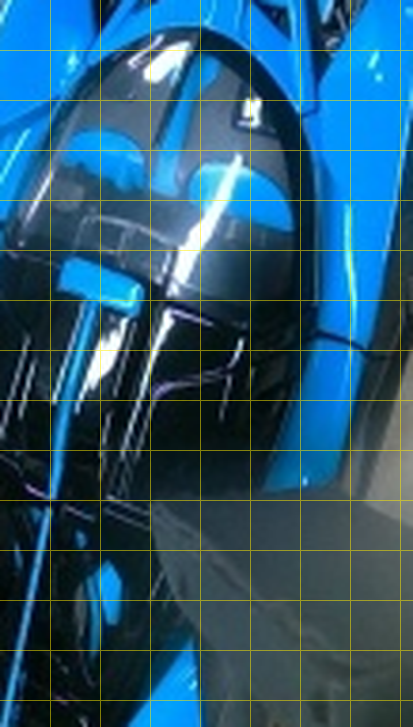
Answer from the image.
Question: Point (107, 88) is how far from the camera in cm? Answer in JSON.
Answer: {"estimate_cm": 9.7}

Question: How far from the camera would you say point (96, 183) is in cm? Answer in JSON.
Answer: {"estimate_cm": 9.8}

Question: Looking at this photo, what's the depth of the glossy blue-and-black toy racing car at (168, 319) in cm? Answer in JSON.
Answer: {"estimate_cm": 8.9}

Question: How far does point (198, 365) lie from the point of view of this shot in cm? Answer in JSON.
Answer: {"estimate_cm": 8.6}

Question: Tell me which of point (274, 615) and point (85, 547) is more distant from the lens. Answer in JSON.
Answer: {"estimate": "point (85, 547)"}

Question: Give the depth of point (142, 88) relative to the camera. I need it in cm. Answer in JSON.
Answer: {"estimate_cm": 9.5}

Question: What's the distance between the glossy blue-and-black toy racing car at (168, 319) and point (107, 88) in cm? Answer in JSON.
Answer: {"estimate_cm": 3.1}

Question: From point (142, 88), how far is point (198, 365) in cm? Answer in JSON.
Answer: {"estimate_cm": 3.5}

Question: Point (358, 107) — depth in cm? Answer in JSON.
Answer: {"estimate_cm": 7.9}

